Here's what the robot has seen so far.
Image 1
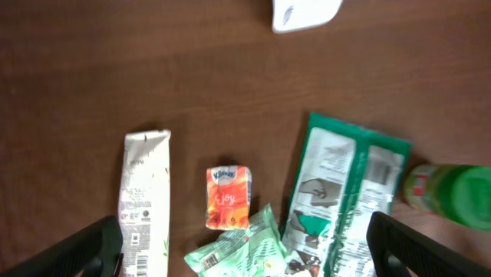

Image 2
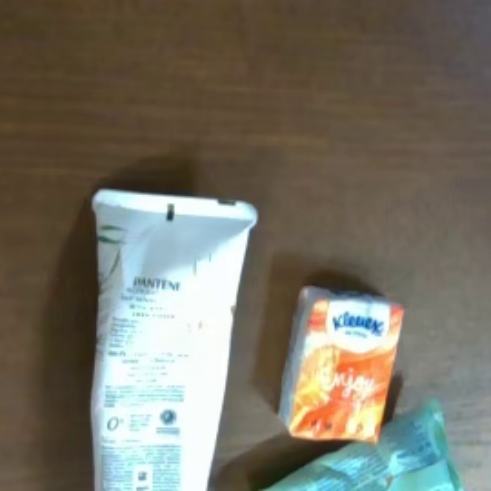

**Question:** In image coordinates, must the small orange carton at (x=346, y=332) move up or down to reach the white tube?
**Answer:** up

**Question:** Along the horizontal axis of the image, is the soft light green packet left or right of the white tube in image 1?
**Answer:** right

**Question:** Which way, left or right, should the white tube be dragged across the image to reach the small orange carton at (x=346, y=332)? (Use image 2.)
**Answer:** right

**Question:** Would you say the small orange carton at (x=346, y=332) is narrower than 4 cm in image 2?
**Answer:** no

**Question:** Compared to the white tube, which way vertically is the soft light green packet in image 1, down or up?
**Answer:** down

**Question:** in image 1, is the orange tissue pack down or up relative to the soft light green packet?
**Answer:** up

